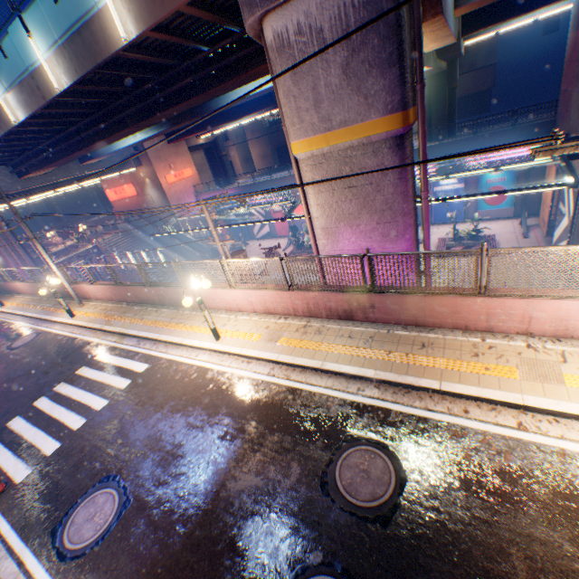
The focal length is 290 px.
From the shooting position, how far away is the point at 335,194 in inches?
339

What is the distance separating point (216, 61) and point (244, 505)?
604 inches

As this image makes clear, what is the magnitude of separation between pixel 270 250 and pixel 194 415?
33.3 feet

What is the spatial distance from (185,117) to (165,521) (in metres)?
22.9

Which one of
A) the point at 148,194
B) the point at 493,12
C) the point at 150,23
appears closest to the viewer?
the point at 150,23

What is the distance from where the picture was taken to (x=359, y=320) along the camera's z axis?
8.63 meters

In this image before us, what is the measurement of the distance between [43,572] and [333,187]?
10.5m

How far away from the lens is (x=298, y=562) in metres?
4.43

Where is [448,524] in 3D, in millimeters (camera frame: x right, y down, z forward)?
(2387, 3529, 4352)

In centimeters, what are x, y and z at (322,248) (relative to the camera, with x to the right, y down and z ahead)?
(112, -140, 985)

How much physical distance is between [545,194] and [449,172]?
26.6 feet

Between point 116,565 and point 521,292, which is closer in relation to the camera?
point 116,565

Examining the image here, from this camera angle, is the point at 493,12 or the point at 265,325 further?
the point at 493,12

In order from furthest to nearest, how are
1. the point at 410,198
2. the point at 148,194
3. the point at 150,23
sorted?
1. the point at 148,194
2. the point at 150,23
3. the point at 410,198

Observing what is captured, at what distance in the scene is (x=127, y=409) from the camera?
8.41m

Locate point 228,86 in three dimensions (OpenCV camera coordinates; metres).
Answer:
(-2.77, -9.21, 13.13)

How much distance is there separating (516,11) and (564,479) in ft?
88.1

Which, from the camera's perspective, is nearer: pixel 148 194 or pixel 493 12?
pixel 493 12

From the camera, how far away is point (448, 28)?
396 inches

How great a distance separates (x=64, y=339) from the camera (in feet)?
45.0

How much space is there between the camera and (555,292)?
618 centimetres

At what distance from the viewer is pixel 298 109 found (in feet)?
25.4

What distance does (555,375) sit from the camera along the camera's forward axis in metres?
5.67
